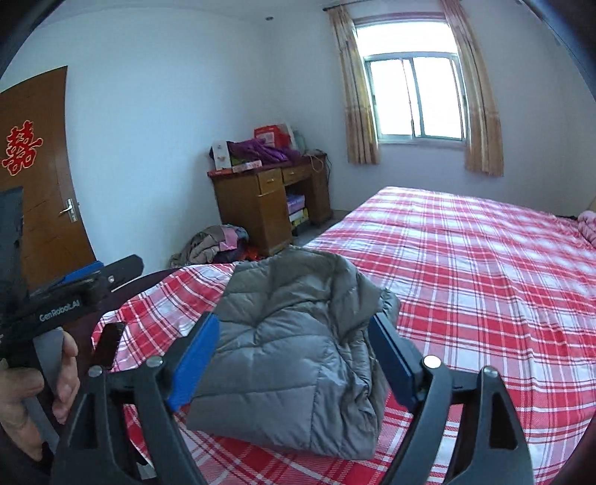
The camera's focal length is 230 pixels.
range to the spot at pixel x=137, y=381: 64 millimeters
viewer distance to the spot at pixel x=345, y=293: 333 millimeters
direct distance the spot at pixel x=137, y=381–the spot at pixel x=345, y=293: 303 millimeters
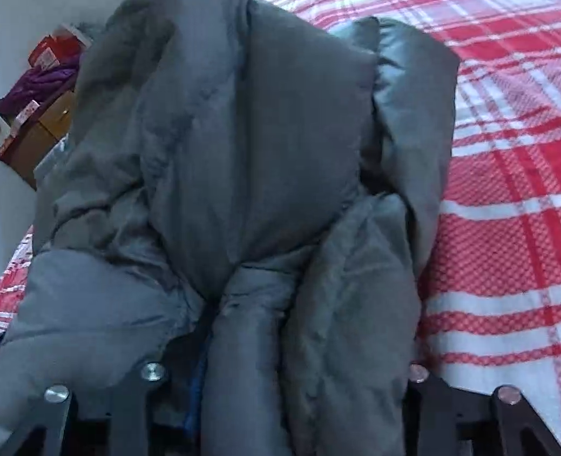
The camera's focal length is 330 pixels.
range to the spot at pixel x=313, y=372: 78 millimeters
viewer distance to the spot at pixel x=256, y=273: 105 millimeters
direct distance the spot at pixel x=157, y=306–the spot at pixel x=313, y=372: 59 millimeters
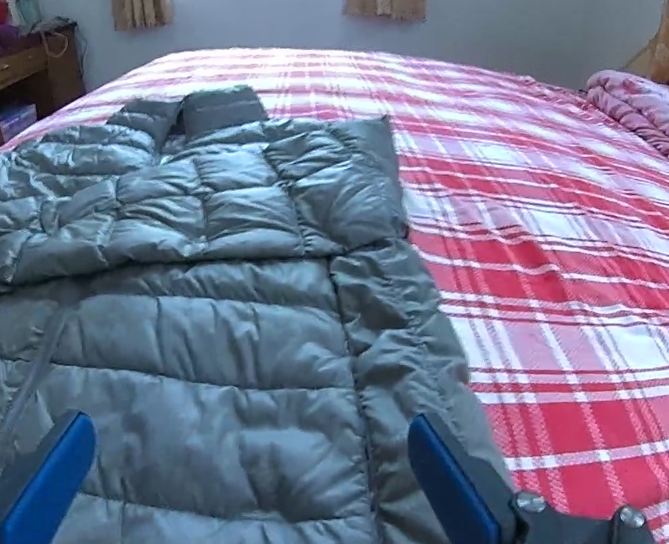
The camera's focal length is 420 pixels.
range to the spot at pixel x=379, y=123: 401 millimeters
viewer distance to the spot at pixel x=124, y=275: 234 millimeters
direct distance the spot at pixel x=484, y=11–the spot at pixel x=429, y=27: 331 millimeters
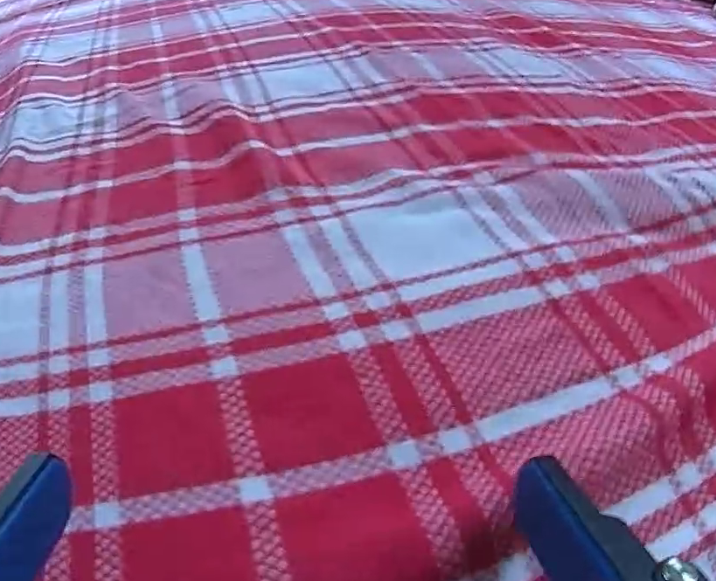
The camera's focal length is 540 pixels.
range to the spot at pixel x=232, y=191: 212 millimeters
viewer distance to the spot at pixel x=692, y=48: 481 millimeters
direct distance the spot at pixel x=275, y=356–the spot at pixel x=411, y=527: 62 millimeters
